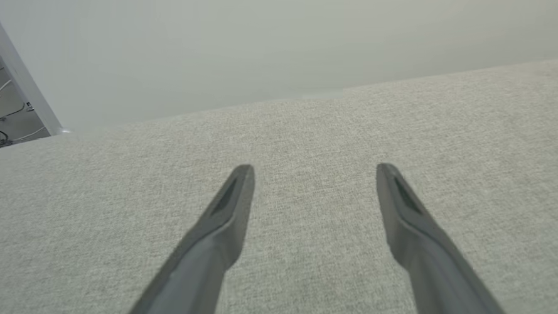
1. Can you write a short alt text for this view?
Two dark gripper fingers reach over an empty, speckled grey surface with a plain pale panel behind it.
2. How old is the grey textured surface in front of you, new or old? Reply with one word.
Unknown
3. Estimate depth: the surface at 477,183.
The camera sees the surface at 477,183 at a depth of 17.0 centimeters.
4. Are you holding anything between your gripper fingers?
No, there is nothing between the gripper fingers.
